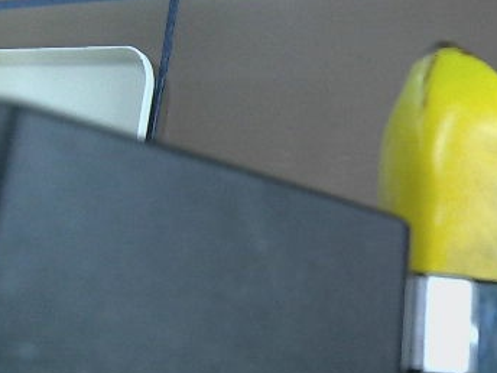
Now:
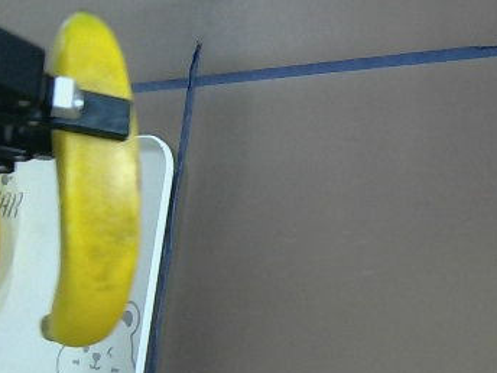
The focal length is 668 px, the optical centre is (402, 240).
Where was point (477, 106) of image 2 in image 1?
out of view
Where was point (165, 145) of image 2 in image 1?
[145, 58]
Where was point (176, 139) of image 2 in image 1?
[158, 52]
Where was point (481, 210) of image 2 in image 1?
out of view
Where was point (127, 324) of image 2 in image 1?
hidden
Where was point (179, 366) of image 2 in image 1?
hidden
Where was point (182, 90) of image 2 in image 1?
out of view
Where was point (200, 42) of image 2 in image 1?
out of view
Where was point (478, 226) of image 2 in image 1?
hidden
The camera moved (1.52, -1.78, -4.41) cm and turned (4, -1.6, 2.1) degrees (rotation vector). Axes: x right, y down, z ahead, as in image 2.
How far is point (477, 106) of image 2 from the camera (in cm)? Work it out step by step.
In image 1: out of view, so can't triangulate
Depth ≈ 48.8 cm
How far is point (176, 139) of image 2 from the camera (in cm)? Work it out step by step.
In image 1: (158, 52)
Lens distortion: small
Without the rotation = (158, 52) rotated by (-4, 1.6, -2.1) degrees = (177, 111)
Parallax in y = 111 - 139 = -28 px
Pixels from centre = 111 - 240 = -129 px
Depth = (focal length × move down - pixels from centre × move ahead) / parallax = (668 × (-1.78) - (-129) × (-4.41)) / (-28) = (-1189.04 - 568.89) / (-28) = -1757.93 / (-28) = 62.8 cm
